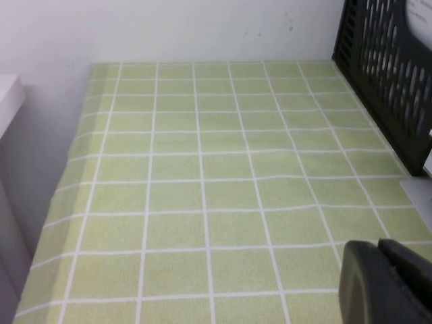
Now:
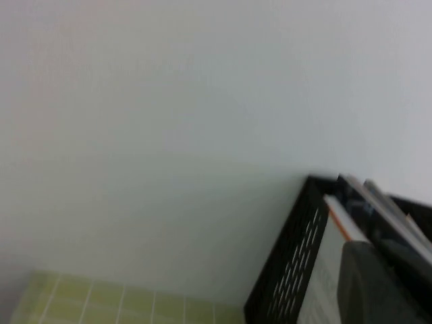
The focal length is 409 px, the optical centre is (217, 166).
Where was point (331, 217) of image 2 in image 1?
out of view
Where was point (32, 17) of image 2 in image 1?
out of view
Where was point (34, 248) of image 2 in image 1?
[83, 29]
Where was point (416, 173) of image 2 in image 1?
out of view
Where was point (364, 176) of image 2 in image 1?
out of view
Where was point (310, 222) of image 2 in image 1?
out of view
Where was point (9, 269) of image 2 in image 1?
[66, 64]
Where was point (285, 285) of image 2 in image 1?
out of view
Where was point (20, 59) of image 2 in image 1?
out of view
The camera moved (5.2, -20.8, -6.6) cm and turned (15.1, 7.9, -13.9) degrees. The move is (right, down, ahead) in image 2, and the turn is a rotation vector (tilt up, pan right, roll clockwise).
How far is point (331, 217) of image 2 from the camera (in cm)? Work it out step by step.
Same point in image 1: out of view, so can't triangulate
Depth by eye ≈ 47.3 cm
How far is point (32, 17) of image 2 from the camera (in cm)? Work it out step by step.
Same point in image 1: out of view, so can't triangulate
Depth by eye ≈ 48.0 cm
